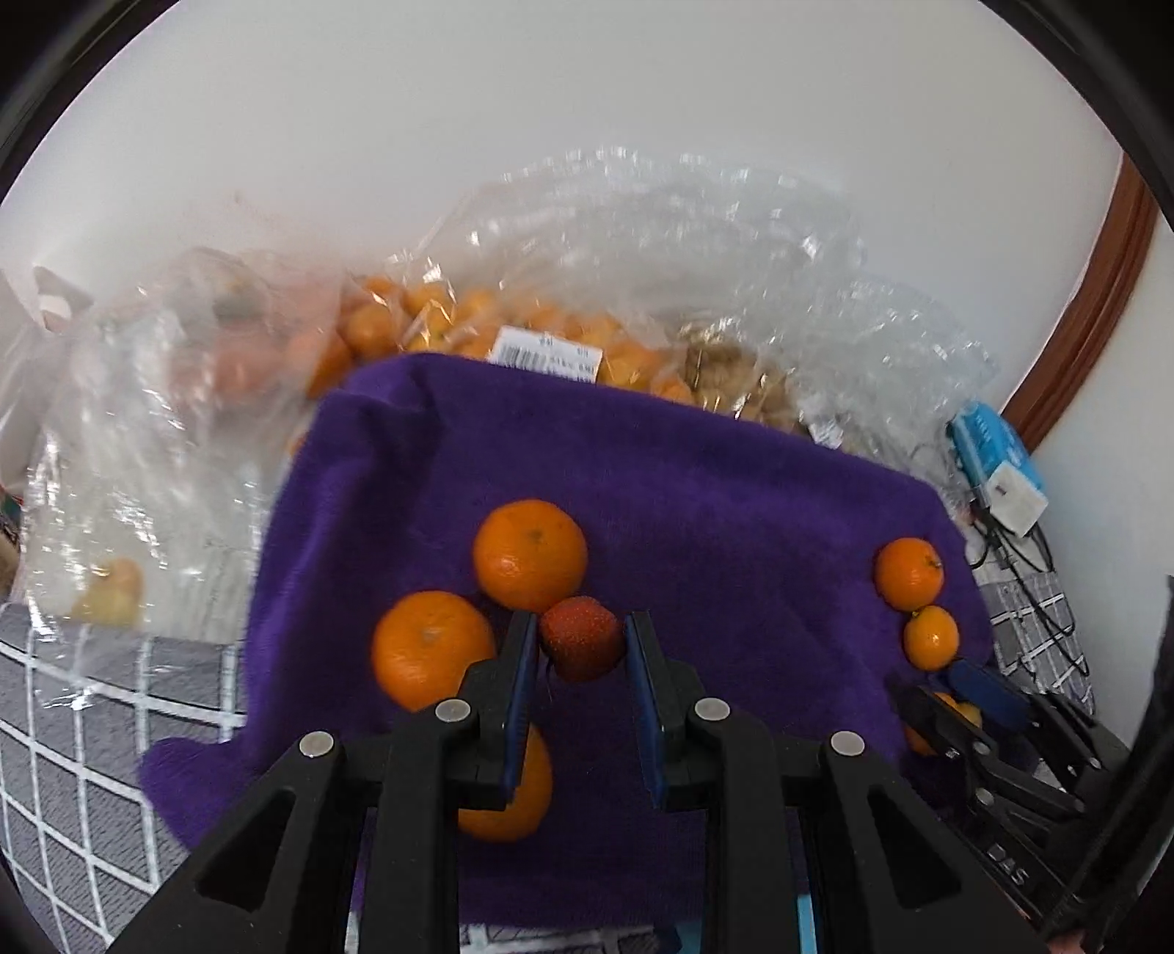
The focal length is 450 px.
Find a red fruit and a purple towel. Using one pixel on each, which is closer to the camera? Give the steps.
Red fruit: pixel (580, 634), depth ≈ 11.6 cm
Purple towel: pixel (748, 534), depth ≈ 21.4 cm
Comparison: 11.6 < 21.4
Closer to the camera: red fruit
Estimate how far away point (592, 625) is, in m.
0.118
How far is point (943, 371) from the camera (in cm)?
26.7
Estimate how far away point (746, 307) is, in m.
0.261
